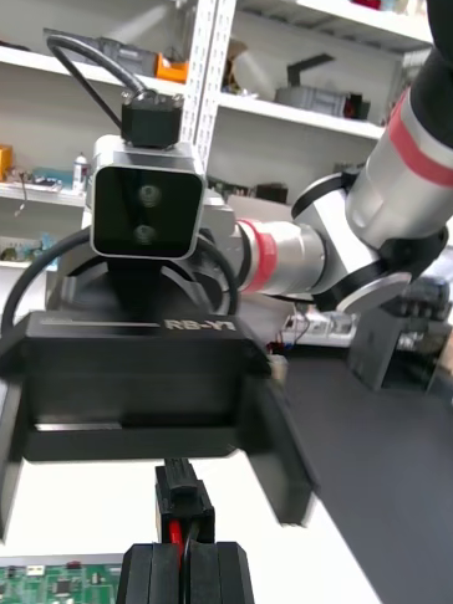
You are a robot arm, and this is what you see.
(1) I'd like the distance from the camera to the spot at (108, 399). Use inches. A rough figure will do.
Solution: Looks like 8in.
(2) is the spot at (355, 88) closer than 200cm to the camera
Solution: nope
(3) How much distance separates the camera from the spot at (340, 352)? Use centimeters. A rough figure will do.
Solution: The camera is 349cm from the spot at (340, 352).
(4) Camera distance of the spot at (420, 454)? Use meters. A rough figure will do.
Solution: 2.42m.
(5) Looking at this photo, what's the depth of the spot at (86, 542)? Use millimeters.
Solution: Maybe 558mm.
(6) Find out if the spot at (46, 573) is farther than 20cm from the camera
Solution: yep
